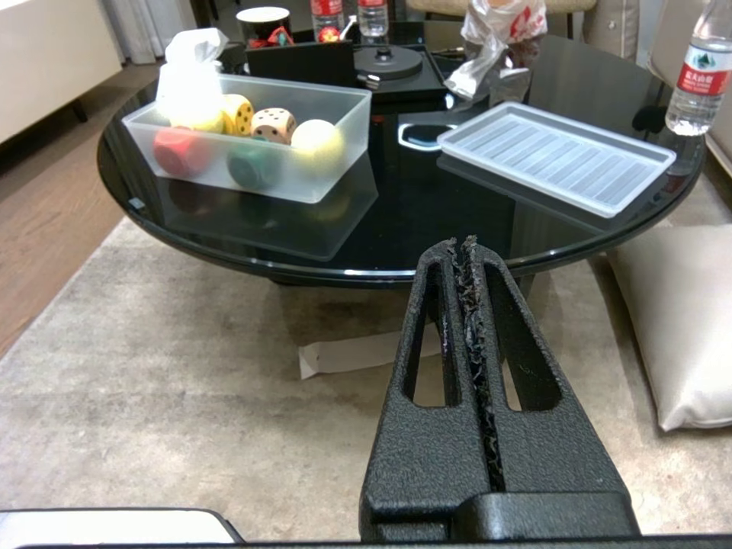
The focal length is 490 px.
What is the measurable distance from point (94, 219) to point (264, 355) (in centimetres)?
73.9

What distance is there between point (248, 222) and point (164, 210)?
0.344 ft

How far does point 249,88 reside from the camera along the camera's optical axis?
2.325 ft

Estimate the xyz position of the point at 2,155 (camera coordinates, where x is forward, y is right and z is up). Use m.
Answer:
(1.739, -1.176, 0.388)

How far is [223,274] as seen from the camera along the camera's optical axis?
3.847ft

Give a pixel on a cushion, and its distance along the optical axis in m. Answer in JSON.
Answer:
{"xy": [730, 321], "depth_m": 0.768}

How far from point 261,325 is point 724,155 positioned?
117.3 cm

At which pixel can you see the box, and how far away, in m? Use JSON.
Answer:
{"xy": [280, 178], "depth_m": 0.577}

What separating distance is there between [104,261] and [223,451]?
2.145 ft

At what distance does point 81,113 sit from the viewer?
6.309 ft

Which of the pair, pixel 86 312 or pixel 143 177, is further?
pixel 86 312

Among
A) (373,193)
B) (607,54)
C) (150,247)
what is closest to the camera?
(373,193)

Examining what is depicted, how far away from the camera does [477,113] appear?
0.764 metres

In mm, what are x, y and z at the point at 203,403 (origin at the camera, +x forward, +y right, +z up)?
(900, -280, -223)

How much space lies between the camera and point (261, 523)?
0.730 metres

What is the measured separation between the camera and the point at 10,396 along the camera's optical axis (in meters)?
0.951

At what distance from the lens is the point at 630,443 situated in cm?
76.4

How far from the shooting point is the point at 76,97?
74.39 inches

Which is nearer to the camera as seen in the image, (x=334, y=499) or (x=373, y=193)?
(x=373, y=193)
